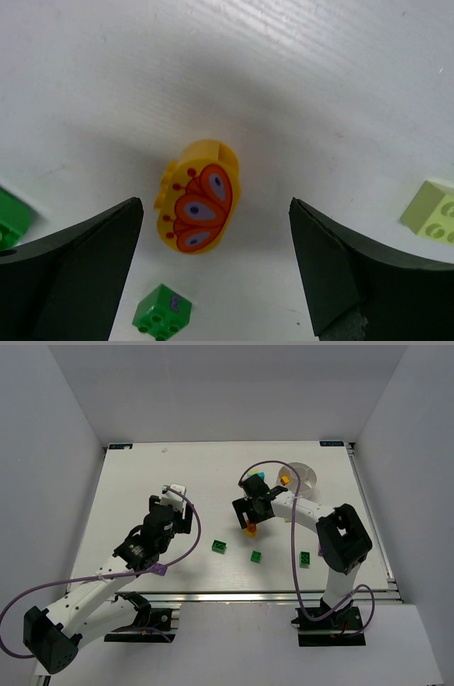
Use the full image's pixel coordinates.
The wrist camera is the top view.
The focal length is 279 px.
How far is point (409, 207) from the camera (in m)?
0.185
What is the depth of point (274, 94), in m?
0.156
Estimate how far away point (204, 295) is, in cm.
22.3
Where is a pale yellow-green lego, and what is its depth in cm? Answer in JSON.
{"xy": [433, 212], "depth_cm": 16.7}
